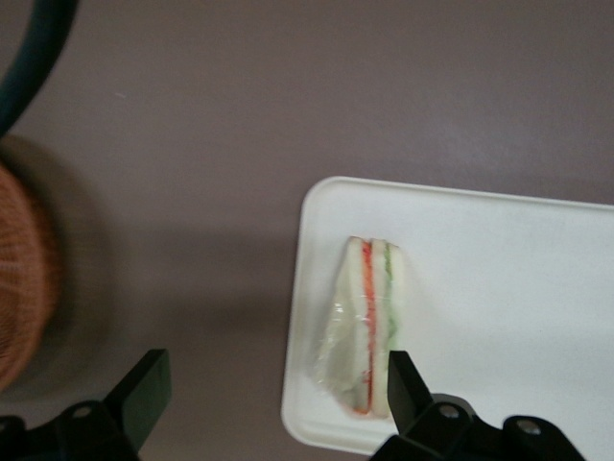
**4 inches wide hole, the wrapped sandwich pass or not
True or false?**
true

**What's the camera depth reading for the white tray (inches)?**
13.4 inches

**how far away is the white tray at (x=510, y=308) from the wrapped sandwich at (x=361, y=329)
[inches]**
5.4 inches

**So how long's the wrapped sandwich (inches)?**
6.4 inches

